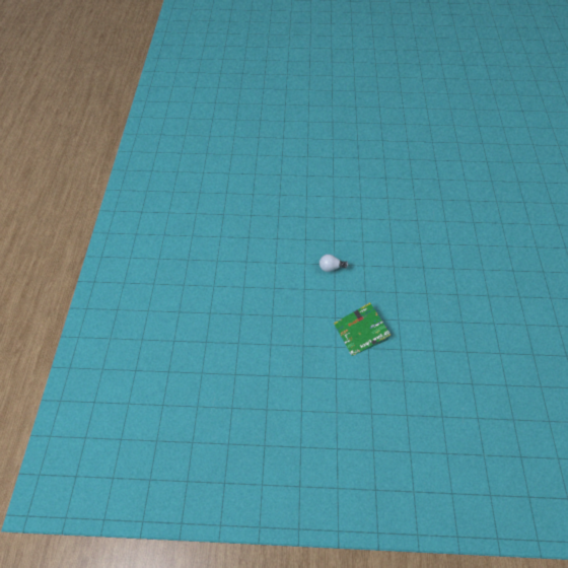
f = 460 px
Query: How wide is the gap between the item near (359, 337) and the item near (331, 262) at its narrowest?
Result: 6 centimetres.
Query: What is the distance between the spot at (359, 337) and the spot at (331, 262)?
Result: 11 centimetres.
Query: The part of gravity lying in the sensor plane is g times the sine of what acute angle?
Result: 30°.
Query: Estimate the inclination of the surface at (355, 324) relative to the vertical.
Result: 72°.
